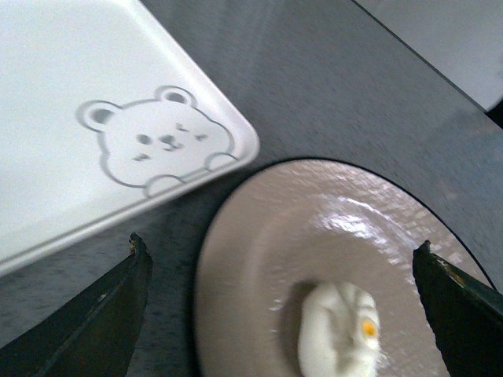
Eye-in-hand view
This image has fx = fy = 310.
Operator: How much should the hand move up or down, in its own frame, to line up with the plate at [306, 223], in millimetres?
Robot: 61 mm down
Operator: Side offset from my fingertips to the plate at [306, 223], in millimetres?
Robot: 31 mm right
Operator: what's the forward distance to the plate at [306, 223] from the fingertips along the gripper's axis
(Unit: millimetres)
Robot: approx. 105 mm
